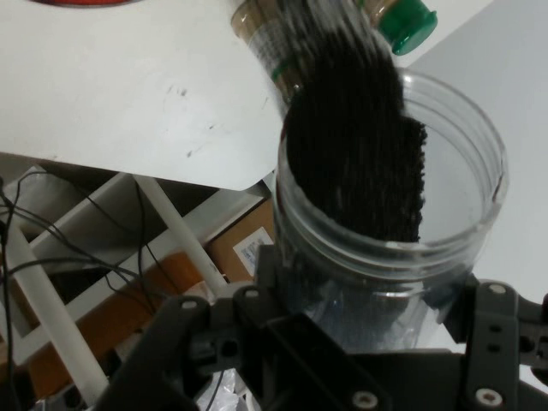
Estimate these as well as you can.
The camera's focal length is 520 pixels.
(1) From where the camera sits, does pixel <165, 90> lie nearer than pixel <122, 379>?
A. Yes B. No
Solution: B
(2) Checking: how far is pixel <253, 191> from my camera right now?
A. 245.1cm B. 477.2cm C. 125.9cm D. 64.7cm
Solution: C
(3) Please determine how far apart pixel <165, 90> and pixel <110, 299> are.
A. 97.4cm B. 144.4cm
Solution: A
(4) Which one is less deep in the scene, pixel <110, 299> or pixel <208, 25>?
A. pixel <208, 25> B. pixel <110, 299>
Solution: A
